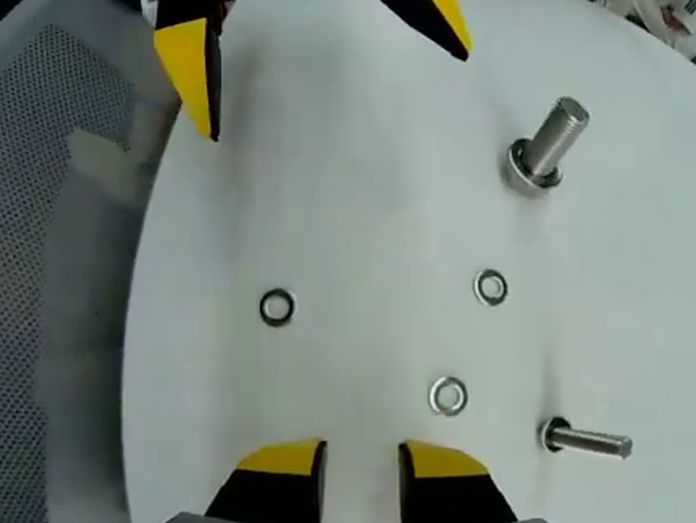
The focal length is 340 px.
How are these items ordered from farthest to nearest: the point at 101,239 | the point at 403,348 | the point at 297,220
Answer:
the point at 101,239 → the point at 297,220 → the point at 403,348

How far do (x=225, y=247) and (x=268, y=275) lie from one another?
3.0 centimetres

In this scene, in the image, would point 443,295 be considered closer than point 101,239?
Yes

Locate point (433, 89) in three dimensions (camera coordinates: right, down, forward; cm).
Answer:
(6.0, -12.4, 21.5)

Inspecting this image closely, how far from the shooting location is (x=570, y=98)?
5.10 inches

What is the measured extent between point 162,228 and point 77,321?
9.7 centimetres

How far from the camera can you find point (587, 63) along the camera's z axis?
0.244m

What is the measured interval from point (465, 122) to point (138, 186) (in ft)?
0.831

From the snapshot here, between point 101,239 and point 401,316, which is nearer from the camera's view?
point 401,316

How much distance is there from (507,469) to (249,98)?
27.8 centimetres

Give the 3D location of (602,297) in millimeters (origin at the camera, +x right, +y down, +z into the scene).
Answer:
(153, 18, 163)

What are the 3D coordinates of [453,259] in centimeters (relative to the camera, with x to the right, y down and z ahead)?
(5.5, -0.2, 17.2)

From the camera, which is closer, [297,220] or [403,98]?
[297,220]

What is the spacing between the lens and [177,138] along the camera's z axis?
0.207m

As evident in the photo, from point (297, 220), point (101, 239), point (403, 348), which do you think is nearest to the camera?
point (403, 348)

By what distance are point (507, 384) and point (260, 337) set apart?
0.413 ft

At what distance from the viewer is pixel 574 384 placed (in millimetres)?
147

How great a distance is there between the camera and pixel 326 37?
24.0cm

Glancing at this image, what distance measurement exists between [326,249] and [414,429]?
3.91 inches

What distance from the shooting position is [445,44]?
122mm

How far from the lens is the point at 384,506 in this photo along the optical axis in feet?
0.429

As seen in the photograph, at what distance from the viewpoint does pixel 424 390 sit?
150mm

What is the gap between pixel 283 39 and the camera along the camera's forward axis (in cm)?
24.2
